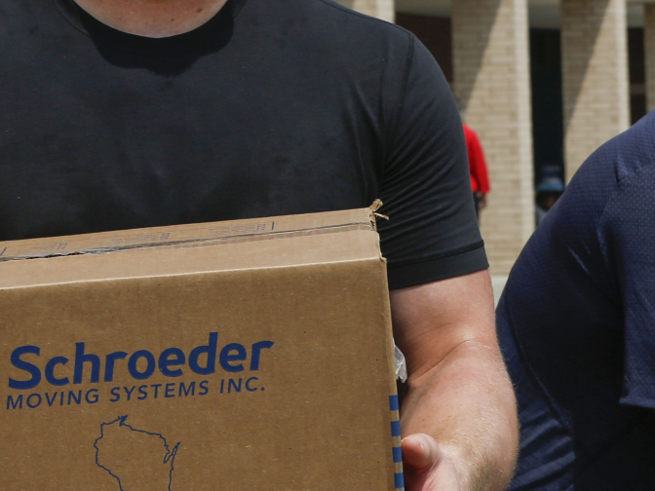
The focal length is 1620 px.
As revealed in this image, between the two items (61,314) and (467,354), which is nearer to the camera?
(61,314)

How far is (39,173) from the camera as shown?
7.60ft

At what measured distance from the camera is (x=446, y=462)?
7.16 ft

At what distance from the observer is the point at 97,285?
1914mm

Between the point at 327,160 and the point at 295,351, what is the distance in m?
0.49

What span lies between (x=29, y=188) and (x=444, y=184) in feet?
2.06

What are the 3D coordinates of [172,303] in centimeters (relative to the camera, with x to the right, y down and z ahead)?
(-18, 7, 192)

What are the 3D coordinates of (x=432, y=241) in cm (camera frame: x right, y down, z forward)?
(15, -1, 248)

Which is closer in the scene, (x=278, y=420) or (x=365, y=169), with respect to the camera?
(x=278, y=420)

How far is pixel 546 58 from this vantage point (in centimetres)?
3753

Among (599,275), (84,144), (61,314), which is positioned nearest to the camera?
(61,314)

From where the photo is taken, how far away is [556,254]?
3.05m

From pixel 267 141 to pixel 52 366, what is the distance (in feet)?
1.92

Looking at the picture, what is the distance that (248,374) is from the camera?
6.40 ft

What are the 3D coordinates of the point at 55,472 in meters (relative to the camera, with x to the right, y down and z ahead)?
(-0.33, 0.28, 1.96)

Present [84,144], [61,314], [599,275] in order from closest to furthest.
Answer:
[61,314], [84,144], [599,275]

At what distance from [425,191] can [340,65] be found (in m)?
0.23

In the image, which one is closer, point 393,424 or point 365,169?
point 393,424

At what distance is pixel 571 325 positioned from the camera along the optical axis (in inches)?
119

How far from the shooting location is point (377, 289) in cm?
195

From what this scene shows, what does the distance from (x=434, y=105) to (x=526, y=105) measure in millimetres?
19239

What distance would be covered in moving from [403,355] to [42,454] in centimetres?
74

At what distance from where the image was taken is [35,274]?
77.2 inches
